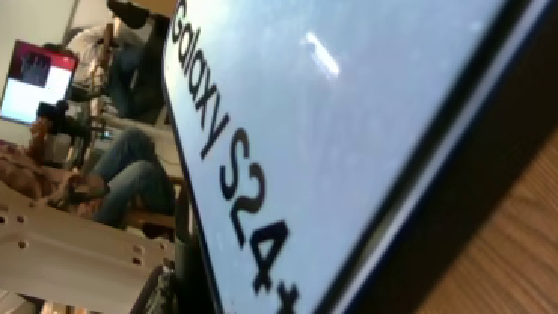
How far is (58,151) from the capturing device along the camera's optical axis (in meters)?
2.313

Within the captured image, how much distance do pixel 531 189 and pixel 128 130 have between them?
190.4 centimetres

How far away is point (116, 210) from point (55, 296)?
158.3 cm

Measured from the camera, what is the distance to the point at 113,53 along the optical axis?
10.652 feet

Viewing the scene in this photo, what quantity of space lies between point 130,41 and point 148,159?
162.8cm

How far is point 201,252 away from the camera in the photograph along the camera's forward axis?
7.6 cm

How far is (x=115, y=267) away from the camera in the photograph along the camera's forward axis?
0.351 metres

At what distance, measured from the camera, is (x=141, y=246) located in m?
0.373

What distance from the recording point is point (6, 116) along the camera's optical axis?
256.7cm

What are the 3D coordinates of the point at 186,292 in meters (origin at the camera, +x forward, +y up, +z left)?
(0.082, -0.022, 0.016)

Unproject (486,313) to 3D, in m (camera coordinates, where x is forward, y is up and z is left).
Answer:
(0.379, -0.109, -0.144)

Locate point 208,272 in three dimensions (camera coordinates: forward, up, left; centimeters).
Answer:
(7.3, -1.7, 1.1)

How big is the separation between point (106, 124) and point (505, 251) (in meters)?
2.151

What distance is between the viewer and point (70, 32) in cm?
336.2

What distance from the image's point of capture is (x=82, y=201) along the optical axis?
70.75 inches

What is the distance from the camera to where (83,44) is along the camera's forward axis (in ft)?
11.122
